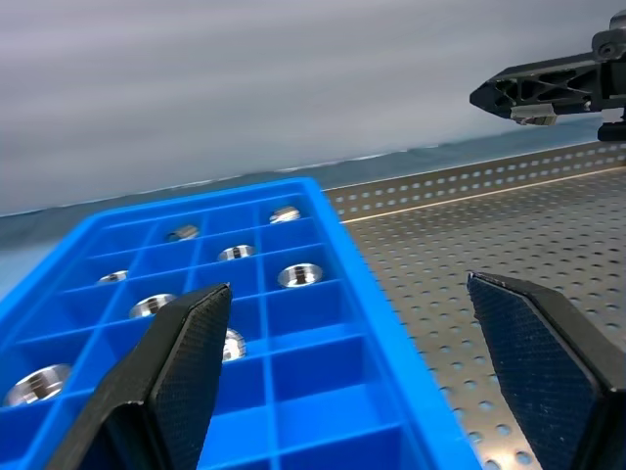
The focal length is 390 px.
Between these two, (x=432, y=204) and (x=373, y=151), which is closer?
(x=432, y=204)

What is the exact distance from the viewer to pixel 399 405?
0.490 feet

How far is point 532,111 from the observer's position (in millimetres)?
246

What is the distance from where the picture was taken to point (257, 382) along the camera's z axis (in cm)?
19.8

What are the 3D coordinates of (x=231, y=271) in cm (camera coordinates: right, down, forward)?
(-6.1, 2.5, 28.5)

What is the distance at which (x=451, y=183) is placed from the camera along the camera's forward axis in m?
0.478

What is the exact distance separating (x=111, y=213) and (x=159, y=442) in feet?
1.144

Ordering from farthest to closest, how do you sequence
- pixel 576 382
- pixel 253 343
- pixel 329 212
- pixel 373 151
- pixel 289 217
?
1. pixel 373 151
2. pixel 289 217
3. pixel 329 212
4. pixel 253 343
5. pixel 576 382

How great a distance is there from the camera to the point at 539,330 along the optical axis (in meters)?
0.073

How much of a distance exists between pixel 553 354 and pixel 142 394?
71mm

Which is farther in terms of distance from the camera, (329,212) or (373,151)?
(373,151)

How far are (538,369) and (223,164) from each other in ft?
1.975

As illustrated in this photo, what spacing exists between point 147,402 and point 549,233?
0.405 m

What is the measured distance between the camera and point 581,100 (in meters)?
0.221

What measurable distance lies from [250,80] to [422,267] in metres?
0.402

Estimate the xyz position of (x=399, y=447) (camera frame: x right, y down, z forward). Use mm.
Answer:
(34, 83, 151)

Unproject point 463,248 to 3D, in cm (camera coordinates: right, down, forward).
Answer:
(14.1, 1.0, 36.4)

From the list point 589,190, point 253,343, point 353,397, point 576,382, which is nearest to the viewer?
point 576,382

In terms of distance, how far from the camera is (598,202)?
0.428 meters

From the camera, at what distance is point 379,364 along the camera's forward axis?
0.173 m

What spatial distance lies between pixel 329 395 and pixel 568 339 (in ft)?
0.520

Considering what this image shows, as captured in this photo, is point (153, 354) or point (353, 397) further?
point (353, 397)

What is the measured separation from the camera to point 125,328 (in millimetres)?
231
